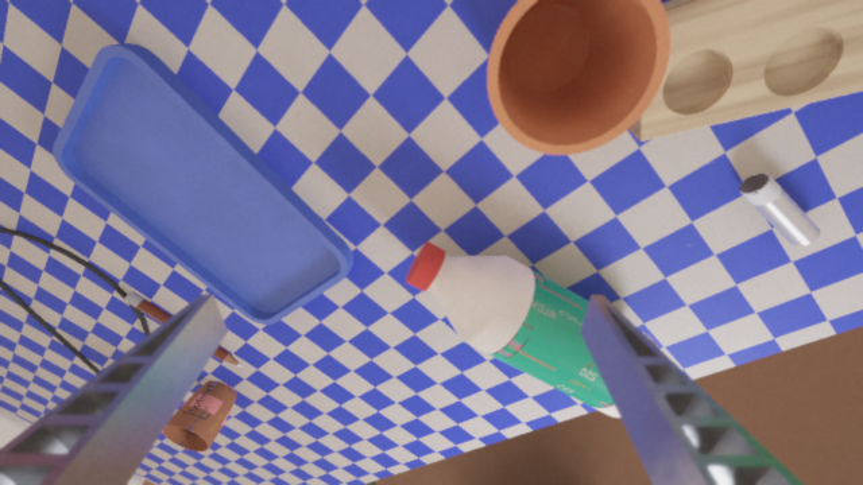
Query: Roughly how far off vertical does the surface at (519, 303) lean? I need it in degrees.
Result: 40°
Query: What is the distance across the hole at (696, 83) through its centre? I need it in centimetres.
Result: 2.7cm
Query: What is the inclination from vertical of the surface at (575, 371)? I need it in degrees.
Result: 78°
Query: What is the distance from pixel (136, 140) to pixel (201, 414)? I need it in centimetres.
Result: 28.9cm
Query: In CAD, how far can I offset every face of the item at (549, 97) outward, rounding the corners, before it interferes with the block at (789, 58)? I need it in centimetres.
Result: 0.9cm
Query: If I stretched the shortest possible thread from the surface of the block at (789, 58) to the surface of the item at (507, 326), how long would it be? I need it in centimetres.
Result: 9.4cm
